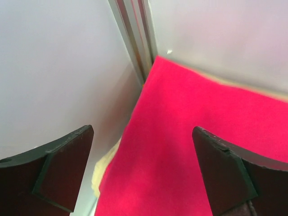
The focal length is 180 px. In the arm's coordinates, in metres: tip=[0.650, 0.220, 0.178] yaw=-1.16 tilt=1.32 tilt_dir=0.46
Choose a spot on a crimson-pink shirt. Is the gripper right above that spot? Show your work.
Crimson-pink shirt: at (175, 144)
Where the gripper would land: (153, 151)
Error right in the image ≈ 0.028 m
Error up in the image ≈ 0.009 m
Image right, in the arm's axes = (cos(yaw), sin(yaw)) = (cos(-1.16), sin(-1.16)) = (0.399, -0.917)
Image up, in the arm's axes = (-sin(yaw), cos(yaw)) = (0.917, 0.399)
Move = error right * image right + error up * image up = 0.028 * (0.399, -0.917) + 0.009 * (0.917, 0.399) = (0.019, -0.022) m
New position = tip + move = (0.650, 0.220) + (0.019, -0.022) = (0.669, 0.198) m
Length of the move = sqrt(0.019^2 + (-0.022)^2) = 0.029 m
Lined up (within 0.02 m)? 0.029 >= 0.02, so no
